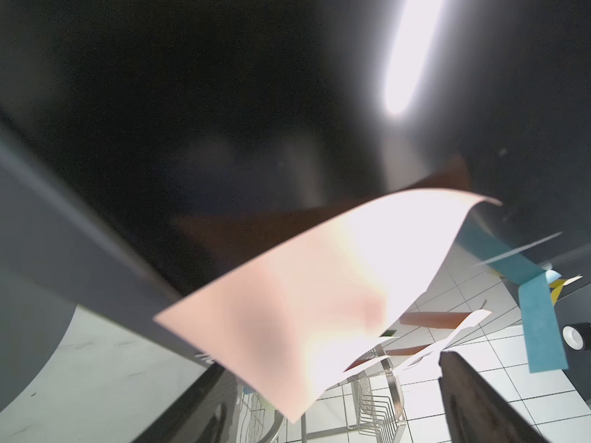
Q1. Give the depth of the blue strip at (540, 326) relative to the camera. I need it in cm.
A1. 12.7 centimeters

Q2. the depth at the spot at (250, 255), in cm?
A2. 6.3 centimeters

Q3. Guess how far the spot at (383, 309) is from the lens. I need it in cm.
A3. 9.6 centimeters

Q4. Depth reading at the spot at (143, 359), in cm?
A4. 34.2 centimeters

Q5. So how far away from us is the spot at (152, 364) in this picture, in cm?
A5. 35.8 centimeters

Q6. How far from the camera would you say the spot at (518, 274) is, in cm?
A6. 13.3 centimeters

